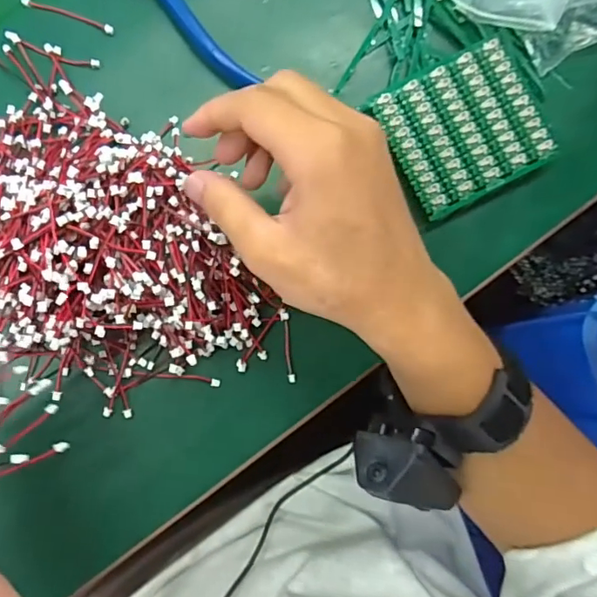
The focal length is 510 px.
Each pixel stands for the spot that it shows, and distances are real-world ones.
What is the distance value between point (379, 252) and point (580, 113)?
0.737 ft

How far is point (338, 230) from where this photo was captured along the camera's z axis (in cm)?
20.8

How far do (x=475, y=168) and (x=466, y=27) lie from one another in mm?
90

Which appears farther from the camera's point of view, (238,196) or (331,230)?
(238,196)

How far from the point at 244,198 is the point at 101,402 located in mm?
144

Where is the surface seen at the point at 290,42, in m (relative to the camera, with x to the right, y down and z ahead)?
(-0.010, -0.178, 0.370)

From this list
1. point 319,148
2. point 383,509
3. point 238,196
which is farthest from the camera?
point 383,509

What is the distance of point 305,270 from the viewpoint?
0.705 ft

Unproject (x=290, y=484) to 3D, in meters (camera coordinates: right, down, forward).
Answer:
(-0.010, 0.151, 0.406)

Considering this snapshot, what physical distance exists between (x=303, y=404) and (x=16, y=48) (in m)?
0.272

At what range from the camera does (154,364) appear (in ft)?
0.936

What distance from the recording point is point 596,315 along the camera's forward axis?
1.421 feet

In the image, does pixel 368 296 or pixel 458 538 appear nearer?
pixel 368 296

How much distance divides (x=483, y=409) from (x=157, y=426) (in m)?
0.171

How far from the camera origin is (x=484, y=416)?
9.80 inches

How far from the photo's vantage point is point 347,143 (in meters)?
0.205

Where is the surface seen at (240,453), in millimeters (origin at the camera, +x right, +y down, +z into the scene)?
(-36, 91, 291)

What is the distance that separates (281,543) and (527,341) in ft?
0.962

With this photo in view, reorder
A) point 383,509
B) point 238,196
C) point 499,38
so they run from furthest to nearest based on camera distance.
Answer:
point 383,509 → point 499,38 → point 238,196

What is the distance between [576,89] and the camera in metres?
0.361

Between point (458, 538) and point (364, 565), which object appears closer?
point (364, 565)

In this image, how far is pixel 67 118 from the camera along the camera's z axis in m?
0.278

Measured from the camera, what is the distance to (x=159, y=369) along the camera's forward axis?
0.939 feet
